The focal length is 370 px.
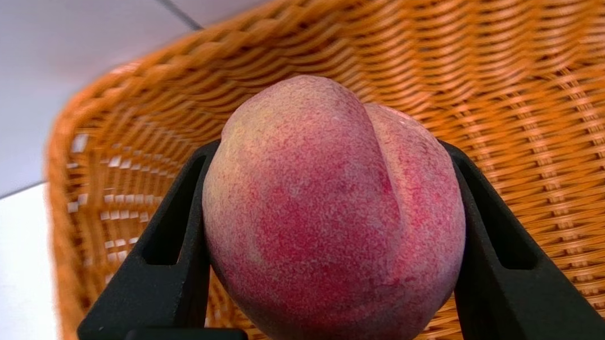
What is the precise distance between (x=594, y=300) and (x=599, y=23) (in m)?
0.117

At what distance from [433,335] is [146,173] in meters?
0.165

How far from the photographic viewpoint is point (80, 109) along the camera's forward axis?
0.160 meters

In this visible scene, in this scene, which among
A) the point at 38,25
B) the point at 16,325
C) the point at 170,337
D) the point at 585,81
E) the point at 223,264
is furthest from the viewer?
the point at 16,325

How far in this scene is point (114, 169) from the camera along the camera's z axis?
6.98 inches

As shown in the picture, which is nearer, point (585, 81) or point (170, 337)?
point (170, 337)

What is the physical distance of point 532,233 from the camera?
0.169 metres

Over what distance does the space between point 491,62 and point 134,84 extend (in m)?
0.158

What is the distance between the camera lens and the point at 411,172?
0.079m

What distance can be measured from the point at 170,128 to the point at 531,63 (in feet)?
0.573

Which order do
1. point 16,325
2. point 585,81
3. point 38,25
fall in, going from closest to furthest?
point 38,25 < point 585,81 < point 16,325

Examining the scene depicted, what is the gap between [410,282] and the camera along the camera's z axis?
7.2cm

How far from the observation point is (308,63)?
15.6 centimetres

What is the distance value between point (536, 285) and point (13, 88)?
205mm

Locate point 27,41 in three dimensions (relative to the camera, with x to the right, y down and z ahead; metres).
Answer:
(-0.104, -0.048, 0.134)

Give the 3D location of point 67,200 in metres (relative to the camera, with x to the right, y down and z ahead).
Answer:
(-0.105, 0.014, 0.160)

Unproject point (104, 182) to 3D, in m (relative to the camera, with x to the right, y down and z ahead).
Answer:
(-0.096, 0.006, 0.174)

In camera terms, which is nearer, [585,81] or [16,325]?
[585,81]

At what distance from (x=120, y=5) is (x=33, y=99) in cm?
8.0

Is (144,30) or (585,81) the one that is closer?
(144,30)

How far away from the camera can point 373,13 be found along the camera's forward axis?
0.137 meters

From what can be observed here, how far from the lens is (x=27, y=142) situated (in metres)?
0.213

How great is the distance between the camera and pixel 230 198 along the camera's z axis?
78 mm
